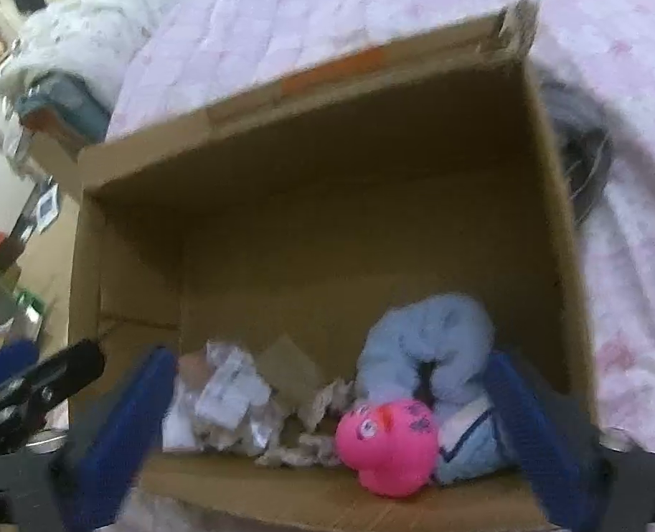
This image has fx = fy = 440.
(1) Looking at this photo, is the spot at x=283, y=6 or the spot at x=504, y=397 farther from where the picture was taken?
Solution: That would be the spot at x=283, y=6.
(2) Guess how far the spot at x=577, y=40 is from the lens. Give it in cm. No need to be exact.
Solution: About 33cm from the camera.
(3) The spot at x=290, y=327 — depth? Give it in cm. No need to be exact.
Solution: Estimated at 29cm.
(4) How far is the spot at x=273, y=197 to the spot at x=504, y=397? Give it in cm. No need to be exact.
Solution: approx 22cm
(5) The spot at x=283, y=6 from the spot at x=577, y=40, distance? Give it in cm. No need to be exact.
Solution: I get 55cm.
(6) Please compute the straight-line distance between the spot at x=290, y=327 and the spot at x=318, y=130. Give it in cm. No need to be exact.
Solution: I get 14cm.
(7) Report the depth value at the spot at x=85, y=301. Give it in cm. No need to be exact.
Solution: Somewhere near 26cm.
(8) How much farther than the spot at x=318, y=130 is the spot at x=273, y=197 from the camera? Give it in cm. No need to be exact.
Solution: It's 8cm farther away.
